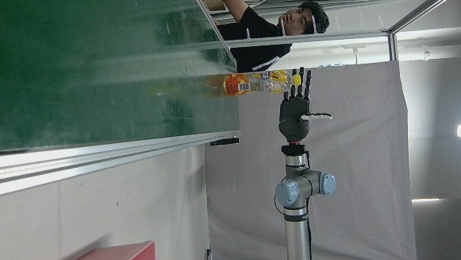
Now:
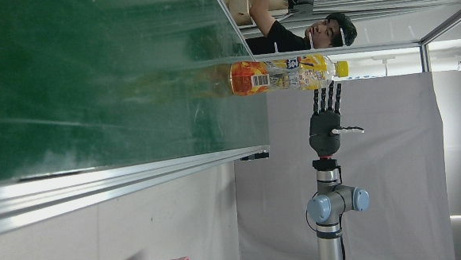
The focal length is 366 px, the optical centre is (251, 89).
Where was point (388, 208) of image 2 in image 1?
[353, 192]
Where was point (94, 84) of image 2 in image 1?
[51, 67]
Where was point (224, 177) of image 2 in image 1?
[193, 163]
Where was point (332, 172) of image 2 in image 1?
[300, 157]
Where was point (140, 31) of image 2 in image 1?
[103, 13]
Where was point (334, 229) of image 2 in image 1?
[301, 212]
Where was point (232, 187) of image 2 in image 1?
[203, 172]
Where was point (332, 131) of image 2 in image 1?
[301, 117]
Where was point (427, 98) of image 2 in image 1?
[393, 86]
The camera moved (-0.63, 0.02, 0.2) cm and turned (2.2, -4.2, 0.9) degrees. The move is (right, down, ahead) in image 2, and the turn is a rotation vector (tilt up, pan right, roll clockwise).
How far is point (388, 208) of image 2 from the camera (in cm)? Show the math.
Same point in image 1: (353, 192)
Lens distortion: small
Corrected for the turn = (353, 192) rotated by (-2.2, 4.2, -0.9) degrees = (386, 208)
Disparity in x = 386 − 388 = -2 px, too small to triangulate
Depth ≈ 161.7 cm
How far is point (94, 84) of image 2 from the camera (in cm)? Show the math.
Same point in image 1: (51, 67)
Lens distortion: small
Corrected for the turn = (51, 67) rotated by (-2.2, 4.2, -0.9) degrees = (85, 84)
Disparity in x = 85 − 94 = -9 px, too small to triangulate
Depth ≈ 23.3 cm
